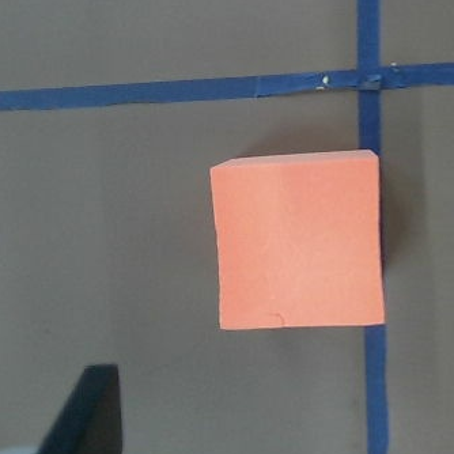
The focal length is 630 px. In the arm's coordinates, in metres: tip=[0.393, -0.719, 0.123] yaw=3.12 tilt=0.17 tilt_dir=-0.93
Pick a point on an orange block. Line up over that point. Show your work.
Orange block: pixel (295, 214)
Going straight down, the gripper lands at: (315, 315)
Offset right in the image: about -0.006 m
Offset up in the image: about 0.037 m
Image right, in the arm's axes = (cos(yaw), sin(yaw)) = (cos(3.12), sin(3.12)) = (-1.000, 0.022)
Image up, in the arm's axes = (-sin(yaw), cos(yaw)) = (-0.022, -1.000)
Move = offset right * image right + offset up * image up = -0.006 * (-1.000, 0.022) + 0.037 * (-0.022, -1.000) = (0.005, -0.037) m
New position = tip + move = (0.393, -0.719) + (0.005, -0.037) = (0.398, -0.756) m
Length of the move = sqrt(0.005^2 + (-0.037)^2) = 0.037 m
Lined up to begin with (within 0.02 m)? 0.037 >= 0.02, so no
